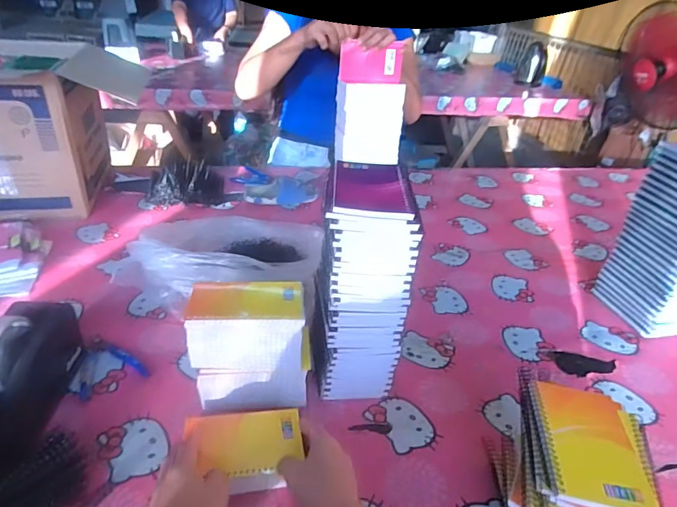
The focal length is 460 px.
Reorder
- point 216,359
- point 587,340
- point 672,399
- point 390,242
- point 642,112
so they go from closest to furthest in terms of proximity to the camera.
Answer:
1. point 390,242
2. point 216,359
3. point 672,399
4. point 587,340
5. point 642,112

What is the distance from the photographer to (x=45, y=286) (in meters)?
0.770

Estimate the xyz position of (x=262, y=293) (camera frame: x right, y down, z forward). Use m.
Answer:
(-0.094, 0.050, 0.566)

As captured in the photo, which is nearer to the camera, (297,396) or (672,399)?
(297,396)

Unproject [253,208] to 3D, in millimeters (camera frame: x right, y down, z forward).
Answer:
(-202, -106, 1081)

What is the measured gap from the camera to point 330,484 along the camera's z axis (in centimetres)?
41.3

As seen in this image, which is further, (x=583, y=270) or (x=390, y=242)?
(x=583, y=270)

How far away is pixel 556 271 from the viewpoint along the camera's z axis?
0.945m

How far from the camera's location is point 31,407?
505mm

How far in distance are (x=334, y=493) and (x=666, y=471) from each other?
1.428 feet

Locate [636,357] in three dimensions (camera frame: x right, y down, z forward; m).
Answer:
(0.472, 0.165, 0.748)

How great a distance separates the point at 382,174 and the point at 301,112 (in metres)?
0.867

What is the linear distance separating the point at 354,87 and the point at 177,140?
186.1cm

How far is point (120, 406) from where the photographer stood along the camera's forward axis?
1.885 feet

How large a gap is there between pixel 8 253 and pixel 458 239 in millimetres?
889

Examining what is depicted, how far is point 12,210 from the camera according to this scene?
933 mm

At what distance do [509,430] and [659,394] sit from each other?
0.262 metres

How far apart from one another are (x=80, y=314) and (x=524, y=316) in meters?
0.731

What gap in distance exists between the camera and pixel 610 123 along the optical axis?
236.4 cm

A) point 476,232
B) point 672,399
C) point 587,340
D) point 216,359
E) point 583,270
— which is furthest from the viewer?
point 476,232

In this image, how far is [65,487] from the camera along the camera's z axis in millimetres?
466

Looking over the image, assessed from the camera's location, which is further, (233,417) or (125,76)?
(125,76)

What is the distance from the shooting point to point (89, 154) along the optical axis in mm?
1010
